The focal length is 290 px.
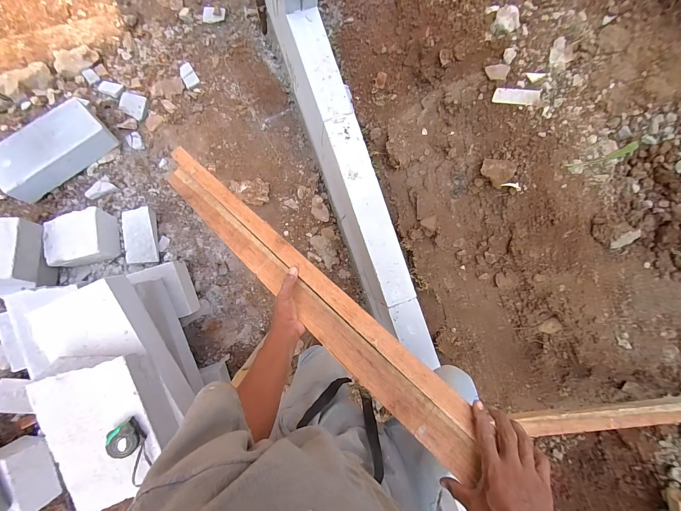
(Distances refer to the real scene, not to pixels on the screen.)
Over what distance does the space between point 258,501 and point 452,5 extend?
4.463ft

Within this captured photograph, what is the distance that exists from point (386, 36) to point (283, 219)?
83.4 centimetres

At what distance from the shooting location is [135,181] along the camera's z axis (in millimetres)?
1155

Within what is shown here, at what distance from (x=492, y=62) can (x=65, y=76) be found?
170.6cm

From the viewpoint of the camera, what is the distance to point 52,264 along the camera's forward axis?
3.266ft

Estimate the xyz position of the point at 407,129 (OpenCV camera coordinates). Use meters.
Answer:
(0.267, -0.500, 1.161)

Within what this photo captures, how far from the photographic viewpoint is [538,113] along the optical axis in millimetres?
910

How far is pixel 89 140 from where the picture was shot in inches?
43.52

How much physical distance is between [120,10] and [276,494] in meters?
1.918

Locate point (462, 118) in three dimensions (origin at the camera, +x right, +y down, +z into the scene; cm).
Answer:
(42.8, -48.0, 102.0)

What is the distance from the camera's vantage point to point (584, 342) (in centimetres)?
102.1

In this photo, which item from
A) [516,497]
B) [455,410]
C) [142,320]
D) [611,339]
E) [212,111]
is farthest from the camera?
[212,111]

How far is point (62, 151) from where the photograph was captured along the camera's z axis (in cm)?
107.0

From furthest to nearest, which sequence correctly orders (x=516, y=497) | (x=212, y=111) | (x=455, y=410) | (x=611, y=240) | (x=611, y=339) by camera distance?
(x=212, y=111), (x=611, y=339), (x=611, y=240), (x=455, y=410), (x=516, y=497)

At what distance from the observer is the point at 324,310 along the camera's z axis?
21.51 inches

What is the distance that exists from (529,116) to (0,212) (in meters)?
1.916

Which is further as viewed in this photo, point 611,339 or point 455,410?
point 611,339

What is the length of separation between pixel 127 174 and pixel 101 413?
0.926m

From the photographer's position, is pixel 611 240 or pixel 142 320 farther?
pixel 611 240

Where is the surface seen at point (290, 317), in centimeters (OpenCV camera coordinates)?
(-9.1, 11.2, 53.0)

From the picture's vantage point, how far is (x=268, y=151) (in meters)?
1.261

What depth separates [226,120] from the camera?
1.226 metres
